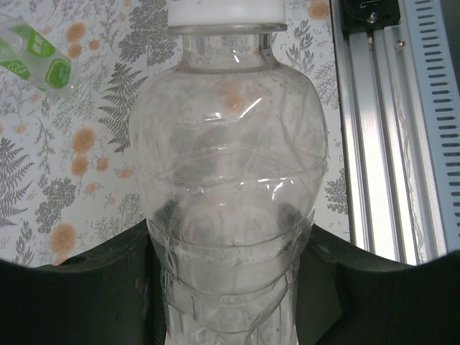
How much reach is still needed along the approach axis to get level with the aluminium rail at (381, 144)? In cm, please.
About 16.1 centimetres.
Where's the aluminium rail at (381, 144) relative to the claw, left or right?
Looks like right.
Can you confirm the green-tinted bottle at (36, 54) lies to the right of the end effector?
No.
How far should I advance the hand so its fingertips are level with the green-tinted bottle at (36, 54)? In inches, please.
11.3 inches or so.
